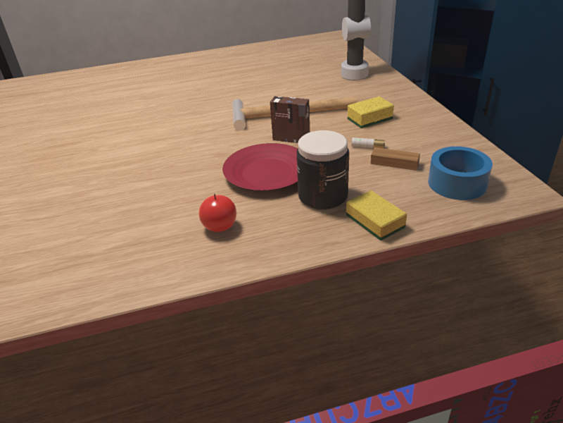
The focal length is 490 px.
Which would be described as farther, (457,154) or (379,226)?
(457,154)

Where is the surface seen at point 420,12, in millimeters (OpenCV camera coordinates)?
(499, -714, 1760)

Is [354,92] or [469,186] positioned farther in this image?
[354,92]

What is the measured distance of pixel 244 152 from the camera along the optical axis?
0.98 metres

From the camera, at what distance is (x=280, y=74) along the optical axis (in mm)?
1343

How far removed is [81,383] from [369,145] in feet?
3.95

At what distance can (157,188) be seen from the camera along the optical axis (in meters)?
0.93

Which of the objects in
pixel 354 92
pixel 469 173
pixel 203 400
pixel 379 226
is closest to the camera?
pixel 379 226

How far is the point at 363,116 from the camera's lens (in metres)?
1.05

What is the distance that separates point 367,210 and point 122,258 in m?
0.40

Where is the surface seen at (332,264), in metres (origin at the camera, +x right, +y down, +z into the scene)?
(0.077, 0.080, 0.739)

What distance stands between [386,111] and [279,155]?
0.28 metres

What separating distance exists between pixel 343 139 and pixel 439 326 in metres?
1.08

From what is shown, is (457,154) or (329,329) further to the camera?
(329,329)

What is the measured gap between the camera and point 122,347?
1.66 metres

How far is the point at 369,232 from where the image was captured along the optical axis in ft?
2.58

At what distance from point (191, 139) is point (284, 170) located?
25.3 centimetres

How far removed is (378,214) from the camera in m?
0.78

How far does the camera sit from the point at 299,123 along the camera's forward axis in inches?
39.41

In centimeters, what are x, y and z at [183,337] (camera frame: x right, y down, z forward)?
(-33.7, 43.2, 168.3)

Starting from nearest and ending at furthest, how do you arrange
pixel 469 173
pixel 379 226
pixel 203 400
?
pixel 379 226 < pixel 469 173 < pixel 203 400

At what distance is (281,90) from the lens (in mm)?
1255

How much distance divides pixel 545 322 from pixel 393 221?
1193 mm
